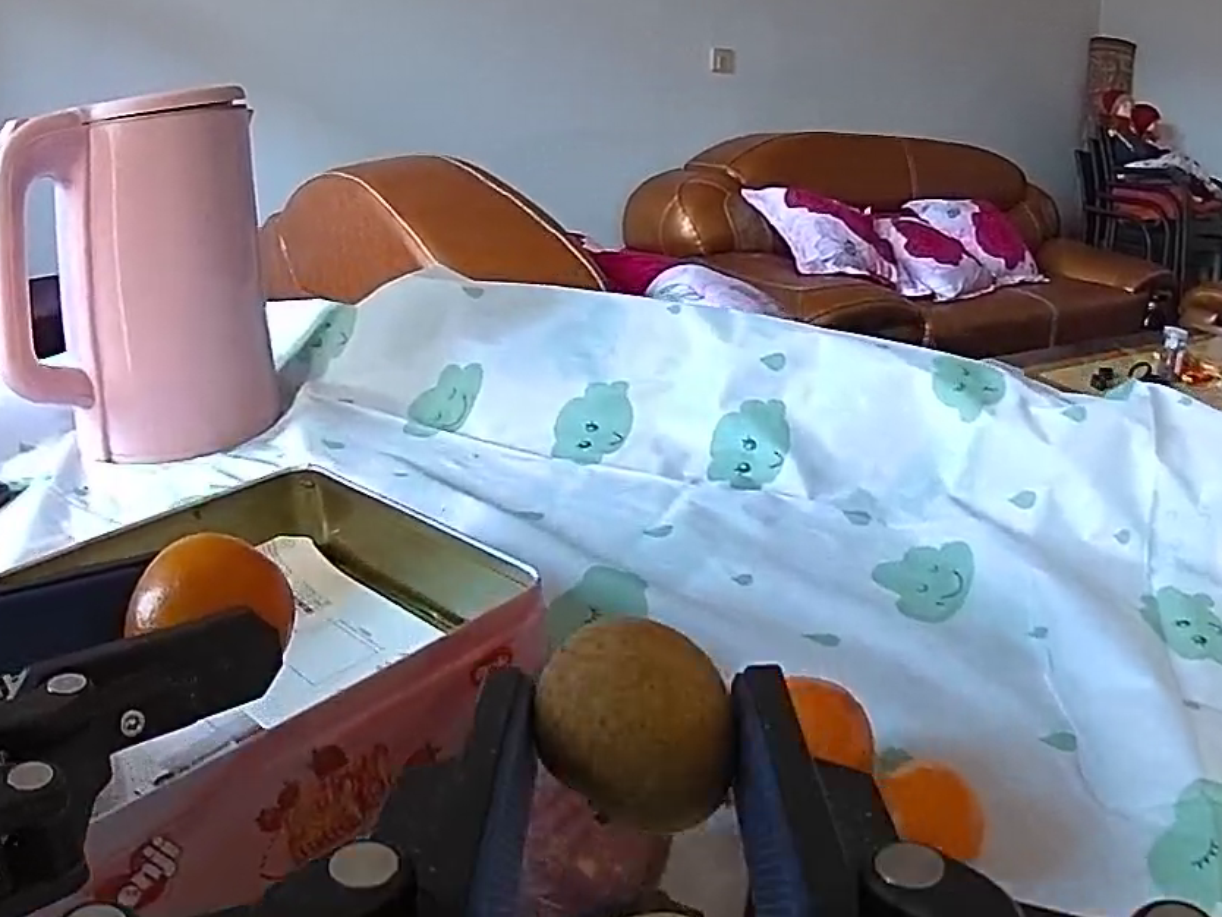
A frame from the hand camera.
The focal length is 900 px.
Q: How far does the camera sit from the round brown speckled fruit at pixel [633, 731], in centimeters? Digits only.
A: 10.4
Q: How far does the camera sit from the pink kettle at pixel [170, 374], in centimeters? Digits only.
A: 47.2
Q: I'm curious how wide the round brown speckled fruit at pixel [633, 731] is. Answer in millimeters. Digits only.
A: 24
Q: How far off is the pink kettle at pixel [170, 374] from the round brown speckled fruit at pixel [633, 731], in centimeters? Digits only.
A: 46.1
